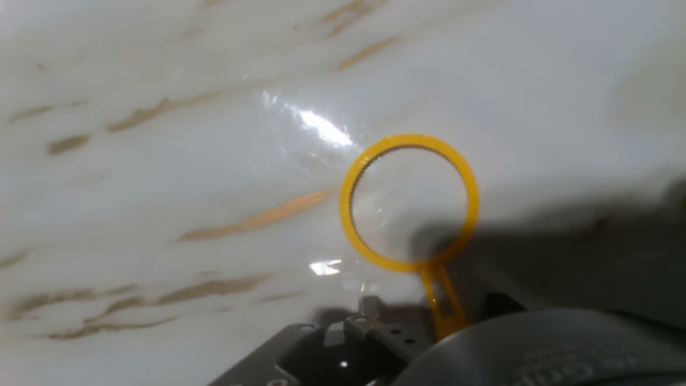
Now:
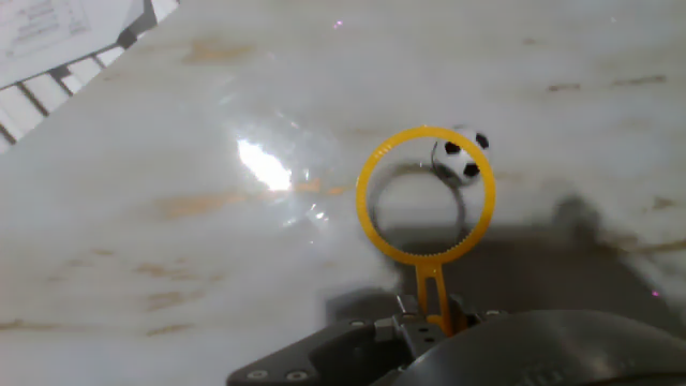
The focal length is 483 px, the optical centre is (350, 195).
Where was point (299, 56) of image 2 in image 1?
out of view
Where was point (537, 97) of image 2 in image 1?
out of view
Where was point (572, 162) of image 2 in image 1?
out of view
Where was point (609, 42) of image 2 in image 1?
out of view
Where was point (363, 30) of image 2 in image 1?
out of view
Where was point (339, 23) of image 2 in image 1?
out of view
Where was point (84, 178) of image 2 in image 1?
out of view
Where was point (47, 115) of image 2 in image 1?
out of view
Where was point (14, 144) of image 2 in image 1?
out of view
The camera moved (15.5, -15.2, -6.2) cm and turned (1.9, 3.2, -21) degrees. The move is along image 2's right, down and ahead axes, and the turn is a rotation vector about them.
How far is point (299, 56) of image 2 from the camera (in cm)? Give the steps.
Match in image 1: out of view, so can't triangulate
Estimated depth ≈ 28.5 cm
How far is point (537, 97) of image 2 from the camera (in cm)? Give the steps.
Match in image 1: out of view, so can't triangulate
Estimated depth ≈ 28.8 cm
